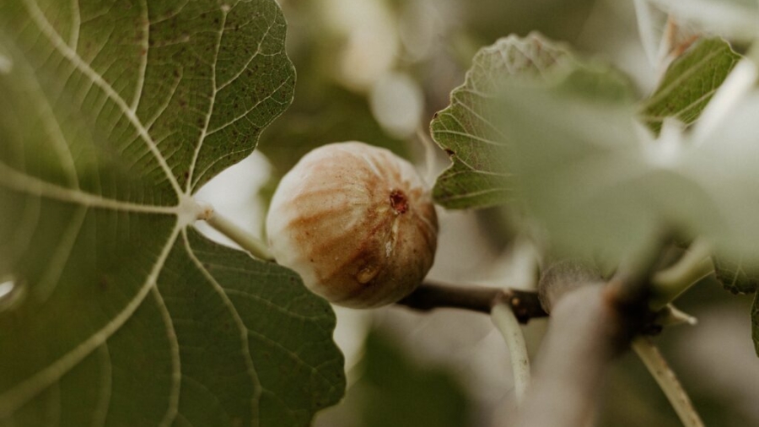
With the gripper opened to 6 cm, will the fig fit between the fingers? -> Yes
Depth estimate for the fig, please. Give it in cm. Number only. -> 28
